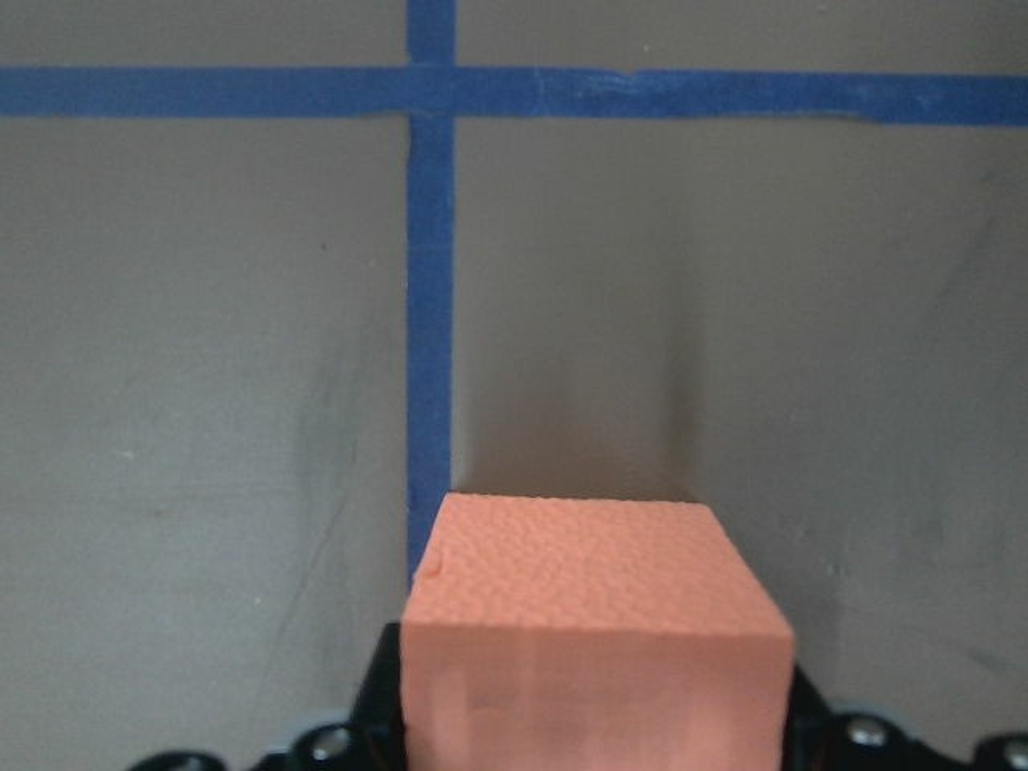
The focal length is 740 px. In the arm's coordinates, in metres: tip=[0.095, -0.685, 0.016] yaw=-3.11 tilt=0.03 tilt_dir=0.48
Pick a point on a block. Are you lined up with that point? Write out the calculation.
Block: pixel (583, 635)
Where the gripper would land: (571, 628)
Offset right in the picture ≈ 0.000 m
Offset up in the picture ≈ 0.028 m
Picture right, in the arm's axes = (cos(yaw), sin(yaw)) = (cos(-3.11), sin(-3.11)) = (-1.000, -0.032)
Picture up, in the arm's axes = (-sin(yaw), cos(yaw)) = (0.032, -1.000)
Move = offset right * picture right + offset up * picture up = 0.000 * (-1.000, -0.032) + 0.028 * (0.032, -1.000) = (0.001, -0.028) m
Goal = tip + move = (0.095, -0.685) + (0.001, -0.028) = (0.096, -0.713) m
Distance to move = sqrt(0.001^2 + (-0.028)^2) = 0.028 m
Lined up (within 0.02 m)? 0.028 >= 0.02, so no
